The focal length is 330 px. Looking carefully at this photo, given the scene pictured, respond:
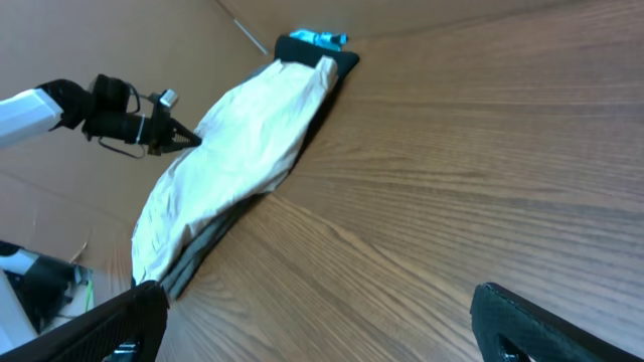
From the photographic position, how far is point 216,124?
0.721m

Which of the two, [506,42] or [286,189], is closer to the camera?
[506,42]

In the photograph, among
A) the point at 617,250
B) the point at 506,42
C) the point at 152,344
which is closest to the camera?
the point at 152,344

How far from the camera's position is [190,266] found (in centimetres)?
56.4

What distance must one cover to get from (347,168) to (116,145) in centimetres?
70.2

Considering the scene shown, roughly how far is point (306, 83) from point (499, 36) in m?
0.303

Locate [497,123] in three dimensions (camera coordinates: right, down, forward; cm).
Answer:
(20.4, -6.5, 37.0)

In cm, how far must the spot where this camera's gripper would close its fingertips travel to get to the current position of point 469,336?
24.0

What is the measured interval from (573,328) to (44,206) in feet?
3.446

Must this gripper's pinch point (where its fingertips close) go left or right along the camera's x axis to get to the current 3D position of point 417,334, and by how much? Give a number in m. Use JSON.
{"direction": "right", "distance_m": 0.091}

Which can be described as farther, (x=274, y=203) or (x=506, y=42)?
(x=274, y=203)

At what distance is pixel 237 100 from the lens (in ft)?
2.396

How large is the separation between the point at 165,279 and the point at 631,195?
2.050 feet

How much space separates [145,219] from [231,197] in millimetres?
230

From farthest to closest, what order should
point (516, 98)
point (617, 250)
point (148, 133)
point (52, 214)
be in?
point (52, 214), point (148, 133), point (516, 98), point (617, 250)

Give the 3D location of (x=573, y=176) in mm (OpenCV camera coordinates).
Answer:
(229, -3, 292)

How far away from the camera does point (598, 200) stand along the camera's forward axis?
0.270 metres

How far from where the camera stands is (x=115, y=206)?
0.901 m

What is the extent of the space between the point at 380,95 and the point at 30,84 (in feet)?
2.609

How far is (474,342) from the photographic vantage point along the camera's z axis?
26.8cm

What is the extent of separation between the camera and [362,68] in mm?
614

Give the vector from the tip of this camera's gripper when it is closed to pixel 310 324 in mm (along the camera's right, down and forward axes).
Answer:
(-10, 132, 280)

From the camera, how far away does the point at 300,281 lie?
42.0 cm

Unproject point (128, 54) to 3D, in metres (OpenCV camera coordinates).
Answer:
(-0.492, -0.323, 0.835)

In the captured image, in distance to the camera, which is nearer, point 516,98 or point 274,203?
point 516,98

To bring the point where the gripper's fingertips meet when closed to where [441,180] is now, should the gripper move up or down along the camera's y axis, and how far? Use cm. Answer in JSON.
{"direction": "up", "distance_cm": 3.4}

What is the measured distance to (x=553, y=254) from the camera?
0.268 m
